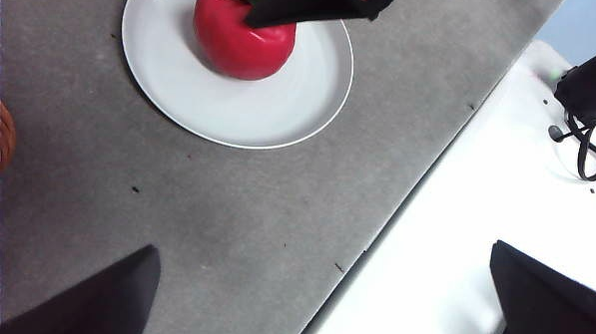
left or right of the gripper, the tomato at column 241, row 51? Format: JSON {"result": "left"}
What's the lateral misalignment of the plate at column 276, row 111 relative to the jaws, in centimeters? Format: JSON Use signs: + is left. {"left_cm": 4.3}
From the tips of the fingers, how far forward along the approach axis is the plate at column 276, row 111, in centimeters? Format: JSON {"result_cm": 25.4}
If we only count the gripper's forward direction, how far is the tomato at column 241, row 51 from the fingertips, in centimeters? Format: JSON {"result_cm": 22.8}
